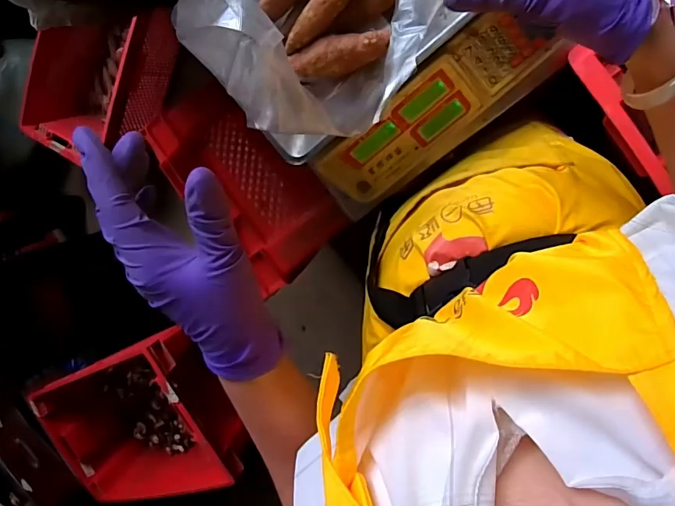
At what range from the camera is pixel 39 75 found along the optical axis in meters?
1.317

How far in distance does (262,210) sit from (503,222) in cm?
63.5

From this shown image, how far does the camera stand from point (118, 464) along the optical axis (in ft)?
4.679

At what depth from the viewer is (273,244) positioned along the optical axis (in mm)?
907

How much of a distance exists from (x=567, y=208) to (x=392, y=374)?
0.199 m

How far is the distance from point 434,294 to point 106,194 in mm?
234

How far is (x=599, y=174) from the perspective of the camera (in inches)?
14.74

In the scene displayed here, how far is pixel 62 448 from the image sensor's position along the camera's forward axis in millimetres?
1311

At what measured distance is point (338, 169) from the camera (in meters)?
0.534

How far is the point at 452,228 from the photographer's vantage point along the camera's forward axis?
1.185 ft

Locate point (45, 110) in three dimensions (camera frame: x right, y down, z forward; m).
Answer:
(-1.027, -0.477, 1.398)

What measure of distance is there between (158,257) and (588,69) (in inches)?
18.37

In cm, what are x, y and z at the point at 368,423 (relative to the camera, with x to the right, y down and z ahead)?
(1.6, 8.9, 23.8)

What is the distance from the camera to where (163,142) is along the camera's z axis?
896 mm

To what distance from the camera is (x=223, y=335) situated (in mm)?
280

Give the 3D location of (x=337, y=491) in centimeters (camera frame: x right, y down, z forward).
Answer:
(0.0, 11.6, 21.1)
